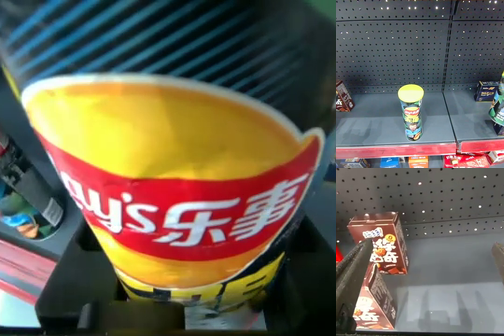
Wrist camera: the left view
(1) The spot at pixel (15, 119) is less than 37cm from camera, true?
Solution: no
(2) Depth-wise, which is further back, the spot at pixel (8, 203) or the spot at pixel (7, 237)?
Solution: the spot at pixel (7, 237)
(3) How far does the spot at pixel (28, 208) lie from the point of view of this shot (cm)?
Solution: approximately 34.6cm
(4) the depth at the spot at pixel (37, 196) (cm)?
Solution: approximately 35.4cm
(5) Roughly how far is the spot at pixel (7, 237) from the spot at pixel (38, 275) in the actual scene (cm)?
Solution: approximately 7.7cm
(6) Given 20cm, is the spot at pixel (38, 275) nearer the camera than that?
Solution: no
